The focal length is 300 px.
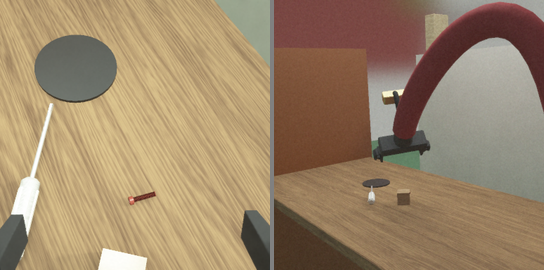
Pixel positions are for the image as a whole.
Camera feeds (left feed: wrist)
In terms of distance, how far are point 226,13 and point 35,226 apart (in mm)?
773

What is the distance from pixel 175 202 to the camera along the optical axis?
281 millimetres

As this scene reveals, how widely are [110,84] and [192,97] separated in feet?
0.299

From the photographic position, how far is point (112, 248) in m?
0.260

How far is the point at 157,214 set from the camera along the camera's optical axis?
27.5 cm

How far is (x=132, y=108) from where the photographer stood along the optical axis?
32.0cm

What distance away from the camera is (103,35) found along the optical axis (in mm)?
360

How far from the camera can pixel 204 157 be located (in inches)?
11.96

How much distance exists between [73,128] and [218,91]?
0.164 m

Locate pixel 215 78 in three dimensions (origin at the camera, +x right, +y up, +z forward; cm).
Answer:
(9.2, 6.4, 34.7)

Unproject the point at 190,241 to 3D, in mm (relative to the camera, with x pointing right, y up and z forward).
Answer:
(49, -94, 268)

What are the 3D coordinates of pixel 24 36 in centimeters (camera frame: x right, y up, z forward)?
(-12.8, 11.4, 34.8)

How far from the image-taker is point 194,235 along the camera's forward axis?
10.64 inches

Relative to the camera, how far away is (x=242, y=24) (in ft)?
2.583

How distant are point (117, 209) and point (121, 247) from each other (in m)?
0.032

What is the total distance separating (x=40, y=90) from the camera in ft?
1.048
